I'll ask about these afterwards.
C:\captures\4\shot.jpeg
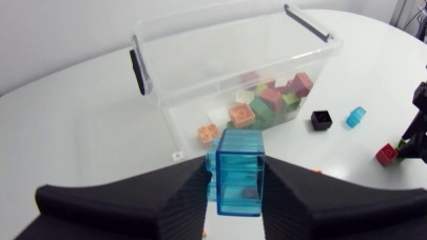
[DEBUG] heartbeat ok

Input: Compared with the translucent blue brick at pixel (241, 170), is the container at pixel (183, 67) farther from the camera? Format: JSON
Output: {"answer": true}
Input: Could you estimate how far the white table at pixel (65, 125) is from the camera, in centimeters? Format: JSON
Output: {"answer_cm": 44}
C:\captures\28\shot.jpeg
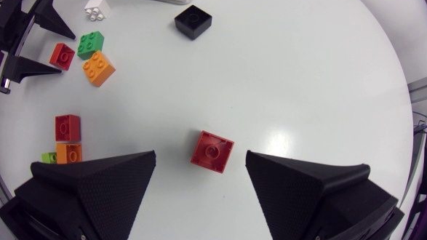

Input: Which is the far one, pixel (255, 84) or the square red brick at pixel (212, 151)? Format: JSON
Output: {"answer": "pixel (255, 84)"}
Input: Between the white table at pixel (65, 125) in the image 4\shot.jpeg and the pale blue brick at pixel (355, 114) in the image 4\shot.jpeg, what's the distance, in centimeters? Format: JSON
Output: {"answer_cm": 59}
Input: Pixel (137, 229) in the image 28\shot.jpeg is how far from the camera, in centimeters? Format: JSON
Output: {"answer_cm": 15}
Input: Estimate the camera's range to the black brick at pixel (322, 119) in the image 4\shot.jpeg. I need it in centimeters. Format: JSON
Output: {"answer_cm": 41}
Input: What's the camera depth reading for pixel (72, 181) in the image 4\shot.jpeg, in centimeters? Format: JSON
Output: {"answer_cm": 36}
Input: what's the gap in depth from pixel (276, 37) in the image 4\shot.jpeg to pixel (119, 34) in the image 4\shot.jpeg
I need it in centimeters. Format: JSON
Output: {"answer_cm": 14}
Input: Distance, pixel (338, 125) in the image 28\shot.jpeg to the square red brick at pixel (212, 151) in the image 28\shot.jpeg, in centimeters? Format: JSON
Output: {"answer_cm": 18}
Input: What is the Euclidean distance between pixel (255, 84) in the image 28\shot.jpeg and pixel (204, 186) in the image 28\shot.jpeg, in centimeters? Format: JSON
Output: {"answer_cm": 13}
